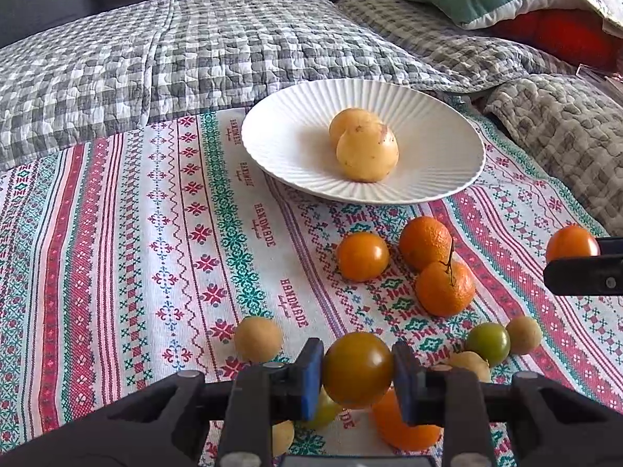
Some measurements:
Someone faces the lens and wants the green tomato @ (488, 342). Starting from the orange tomato @ (362, 255), which way should they reach, their left or right? Left.
The arm must reach the green tomato @ (488, 342), starting from the brownish-orange tomato @ (357, 368); which direction across the image is that, left or right? Right.
Cropping in from just one edge, from which edge, bottom or top, would the green tomato @ (488, 342) survive longer than the orange tomato @ (362, 255)? Top.
Which half of the photo could you skip when looking for the part of the patterned cloth @ (122, 257), left or right? Right.
Suppose a depth sensor read the orange tomato @ (362, 255) as exactly as far away as the brownish-orange tomato @ (357, 368), and the reading for the brownish-orange tomato @ (357, 368) was accurate. Was the reading for the orange tomato @ (362, 255) too low or too high? Too low.
